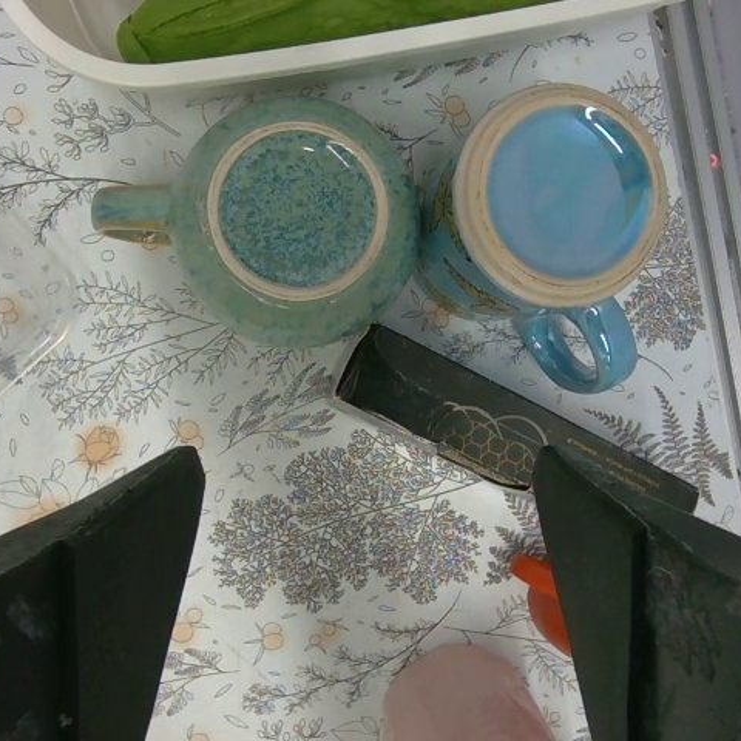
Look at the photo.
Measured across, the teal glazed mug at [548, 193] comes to 9.3 centimeters.
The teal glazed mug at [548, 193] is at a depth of 24.7 centimeters.
